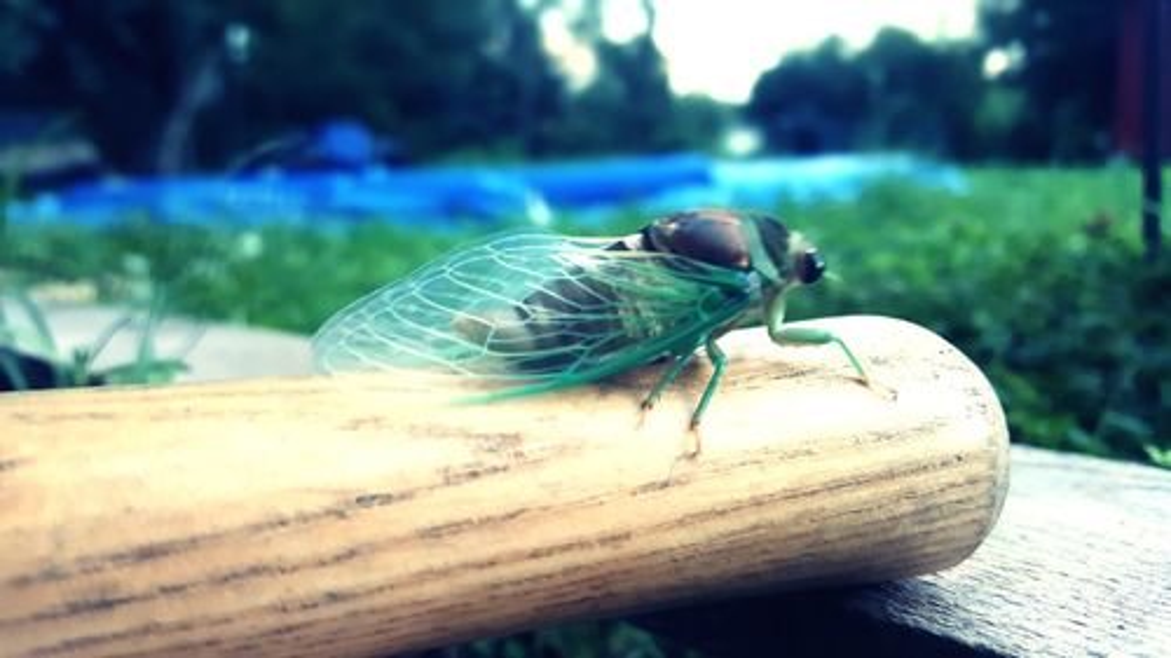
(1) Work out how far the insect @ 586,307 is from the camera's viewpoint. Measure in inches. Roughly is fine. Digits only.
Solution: 8
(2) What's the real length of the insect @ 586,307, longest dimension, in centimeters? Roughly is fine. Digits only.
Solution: 5
